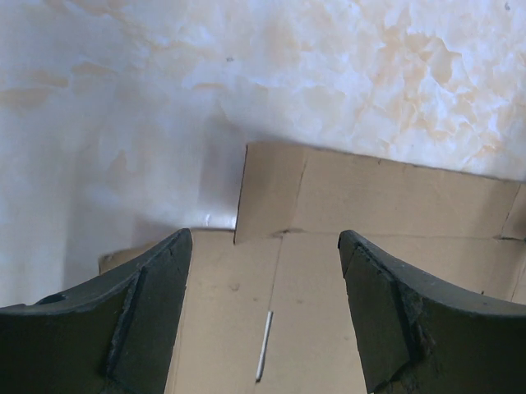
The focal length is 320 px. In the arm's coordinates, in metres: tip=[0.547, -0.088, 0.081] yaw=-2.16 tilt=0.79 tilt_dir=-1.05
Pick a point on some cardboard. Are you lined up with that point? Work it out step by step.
Cardboard: pixel (455, 225)
Going straight down, the gripper lands at: (232, 212)
Gap right in the picture ~ 0.217 m
Gap up in the picture ~ -0.035 m
Picture right, in the arm's axes = (cos(yaw), sin(yaw)) = (cos(-2.16), sin(-2.16)) = (-0.556, -0.831)
Picture up, in the arm's axes = (-sin(yaw), cos(yaw)) = (0.831, -0.556)
Move = gap right * picture right + gap up * picture up = 0.217 * (-0.556, -0.831) + (-0.035) * (0.831, -0.556) = (-0.150, -0.161) m
Target = tip + move = (0.547, -0.088) + (-0.150, -0.161) = (0.397, -0.249) m
Length of the move = sqrt((-0.150)**2 + (-0.161)**2) = 0.220 m
Lined up (within 0.02 m)? 0.220 >= 0.02, so no
